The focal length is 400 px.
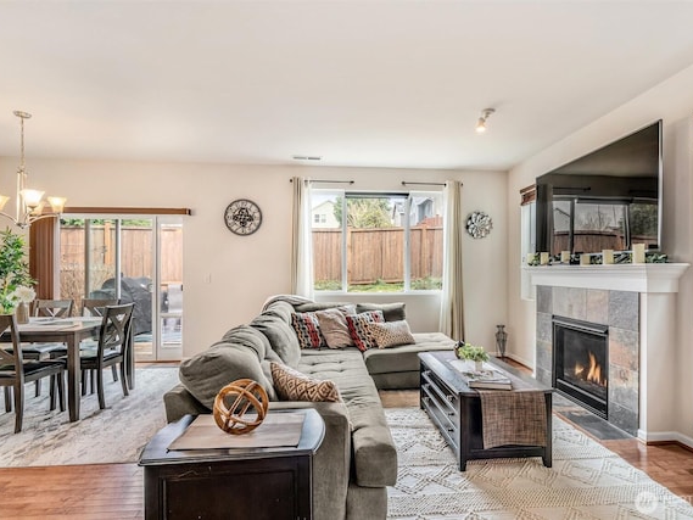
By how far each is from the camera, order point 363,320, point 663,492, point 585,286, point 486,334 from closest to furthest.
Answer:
point 663,492 → point 585,286 → point 363,320 → point 486,334

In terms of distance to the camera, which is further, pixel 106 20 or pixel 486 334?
pixel 486 334

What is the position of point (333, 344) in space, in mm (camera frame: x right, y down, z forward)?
(-137, 881, 4232)

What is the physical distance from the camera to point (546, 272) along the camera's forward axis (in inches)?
164

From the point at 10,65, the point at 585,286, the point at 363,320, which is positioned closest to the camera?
the point at 10,65

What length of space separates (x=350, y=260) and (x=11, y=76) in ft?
12.7

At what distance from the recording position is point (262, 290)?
5493 mm

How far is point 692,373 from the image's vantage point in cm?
272

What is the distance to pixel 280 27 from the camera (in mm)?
2321

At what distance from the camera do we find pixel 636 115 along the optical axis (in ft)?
10.6

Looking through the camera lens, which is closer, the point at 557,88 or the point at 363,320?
the point at 557,88

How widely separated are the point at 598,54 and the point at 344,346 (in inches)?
128

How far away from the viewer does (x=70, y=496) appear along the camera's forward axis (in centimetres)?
234

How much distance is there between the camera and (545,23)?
2241mm

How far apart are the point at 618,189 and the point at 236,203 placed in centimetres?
432

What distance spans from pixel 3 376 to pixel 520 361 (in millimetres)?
5410

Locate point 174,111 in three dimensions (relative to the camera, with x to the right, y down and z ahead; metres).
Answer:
(-1.51, -1.31, 3.61)

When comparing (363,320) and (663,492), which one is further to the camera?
(363,320)

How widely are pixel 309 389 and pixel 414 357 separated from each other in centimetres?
227

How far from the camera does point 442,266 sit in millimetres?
5638

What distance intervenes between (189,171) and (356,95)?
3.10 metres

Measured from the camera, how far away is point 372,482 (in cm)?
182

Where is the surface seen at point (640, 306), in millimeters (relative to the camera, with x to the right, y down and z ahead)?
(2155, 340, 2903)
